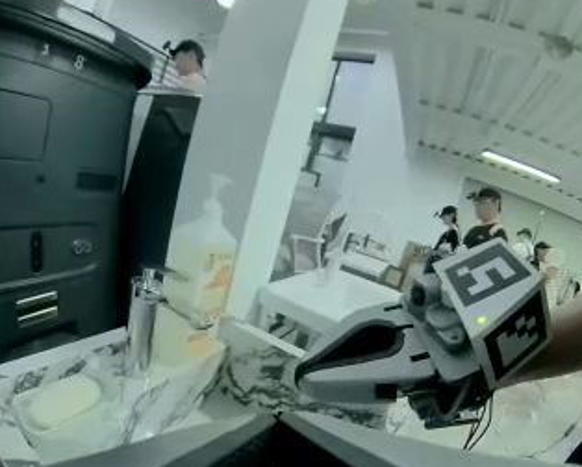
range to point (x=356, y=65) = 5.493m.
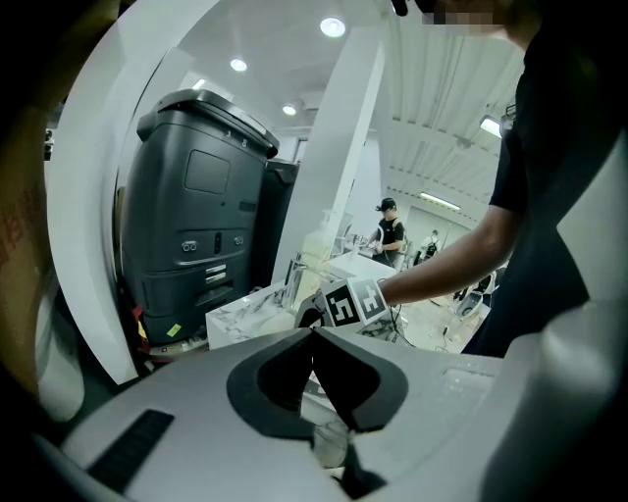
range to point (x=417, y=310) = 2.435m.
